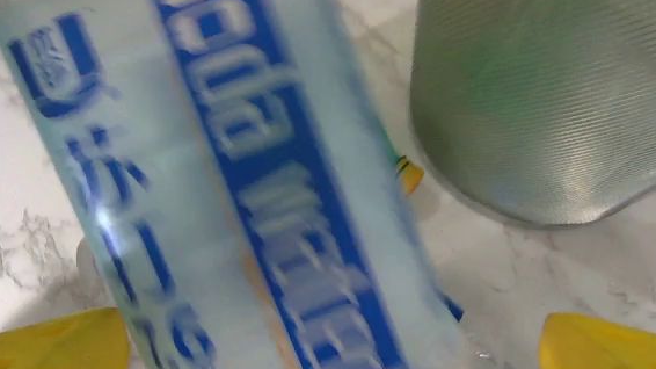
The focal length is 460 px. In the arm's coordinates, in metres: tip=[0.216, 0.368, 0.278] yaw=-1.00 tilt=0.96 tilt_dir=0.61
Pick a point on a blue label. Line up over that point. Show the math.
Blue label: pixel (250, 167)
Going straight down, the gripper lands at: (334, 335)
Offset right in the picture ~ -0.010 m
Offset up in the picture ~ 0.017 m
Picture right, in the arm's axes = (cos(yaw), sin(yaw)) = (cos(-1.00), sin(-1.00)) = (0.540, -0.841)
Picture up, in the arm's axes = (-sin(yaw), cos(yaw)) = (0.841, 0.540)
Move = offset right * picture right + offset up * picture up = -0.010 * (0.540, -0.841) + 0.017 * (0.841, 0.540) = (0.009, 0.018) m
New position = tip + move = (0.216, 0.368) + (0.009, 0.018) = (0.225, 0.386) m
Length of the move = sqrt(0.009**2 + 0.018**2) = 0.02012 m
Already lined up (within 0.02 m)? 0.02012 >= 0.02, so no
